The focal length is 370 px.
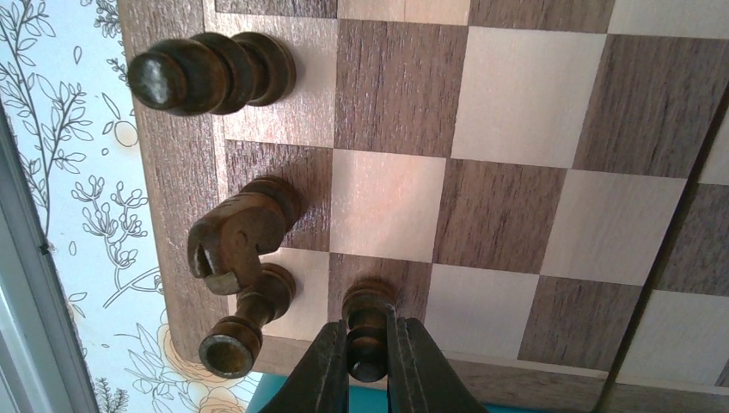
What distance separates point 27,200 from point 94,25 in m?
0.077

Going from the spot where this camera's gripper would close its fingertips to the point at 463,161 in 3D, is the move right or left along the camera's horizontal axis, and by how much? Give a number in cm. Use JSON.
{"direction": "right", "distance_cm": 2.3}

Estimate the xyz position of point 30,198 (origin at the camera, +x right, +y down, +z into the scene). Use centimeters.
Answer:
(-13.2, -0.4, 14.3)

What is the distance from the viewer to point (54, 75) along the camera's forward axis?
124 mm

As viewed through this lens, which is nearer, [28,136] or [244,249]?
[244,249]

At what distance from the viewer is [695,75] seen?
8.1cm

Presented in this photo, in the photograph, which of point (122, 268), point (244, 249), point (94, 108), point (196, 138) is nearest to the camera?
point (244, 249)

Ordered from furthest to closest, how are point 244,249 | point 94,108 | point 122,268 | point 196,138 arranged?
point 122,268, point 94,108, point 196,138, point 244,249

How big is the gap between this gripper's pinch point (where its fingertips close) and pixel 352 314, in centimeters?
1.0

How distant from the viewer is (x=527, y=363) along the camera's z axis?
0.114m

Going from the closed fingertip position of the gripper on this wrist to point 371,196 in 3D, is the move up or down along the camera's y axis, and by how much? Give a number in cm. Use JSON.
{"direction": "up", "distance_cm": 3.7}

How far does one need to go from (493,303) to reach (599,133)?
5.3 cm

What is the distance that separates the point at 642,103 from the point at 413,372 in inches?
3.12

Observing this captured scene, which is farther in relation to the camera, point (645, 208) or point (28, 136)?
point (28, 136)

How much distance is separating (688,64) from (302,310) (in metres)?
0.117

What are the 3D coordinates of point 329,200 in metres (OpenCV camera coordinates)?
(-0.010, -0.003, 0.102)

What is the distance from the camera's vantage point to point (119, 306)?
0.158m

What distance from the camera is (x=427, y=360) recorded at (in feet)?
0.228

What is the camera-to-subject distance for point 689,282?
0.099m

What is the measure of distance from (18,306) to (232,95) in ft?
0.572

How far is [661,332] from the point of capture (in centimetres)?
10.5

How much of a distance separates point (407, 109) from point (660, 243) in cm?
7.5

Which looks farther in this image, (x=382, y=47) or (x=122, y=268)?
(x=122, y=268)

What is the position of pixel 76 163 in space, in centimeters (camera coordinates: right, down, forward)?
(-10.7, -1.7, 13.5)

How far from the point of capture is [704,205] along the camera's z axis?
0.091 meters

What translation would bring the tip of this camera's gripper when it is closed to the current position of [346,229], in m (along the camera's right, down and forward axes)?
(-0.008, -0.028, 0.010)

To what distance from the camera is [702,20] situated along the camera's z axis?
0.254 feet
